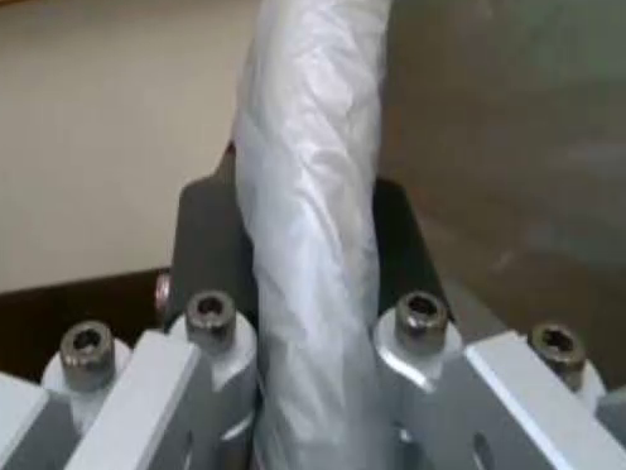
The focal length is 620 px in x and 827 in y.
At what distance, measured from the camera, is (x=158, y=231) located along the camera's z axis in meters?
0.398

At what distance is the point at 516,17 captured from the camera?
0.424 ft

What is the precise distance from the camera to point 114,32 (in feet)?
1.132

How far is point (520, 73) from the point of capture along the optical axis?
14.4 cm

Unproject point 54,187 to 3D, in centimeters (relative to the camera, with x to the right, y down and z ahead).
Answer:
(-16.6, -2.2, 37.8)

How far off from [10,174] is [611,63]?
34.5 centimetres

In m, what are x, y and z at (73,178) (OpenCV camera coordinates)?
(-0.153, -0.026, 0.377)

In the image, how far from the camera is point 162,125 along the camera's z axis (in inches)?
14.60

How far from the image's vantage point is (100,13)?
13.36 inches

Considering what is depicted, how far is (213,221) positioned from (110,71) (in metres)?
0.268

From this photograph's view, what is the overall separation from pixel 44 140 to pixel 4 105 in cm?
2.9

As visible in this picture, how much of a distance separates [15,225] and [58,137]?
59 millimetres

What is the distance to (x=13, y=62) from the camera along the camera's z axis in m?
0.344

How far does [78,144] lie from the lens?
0.369m
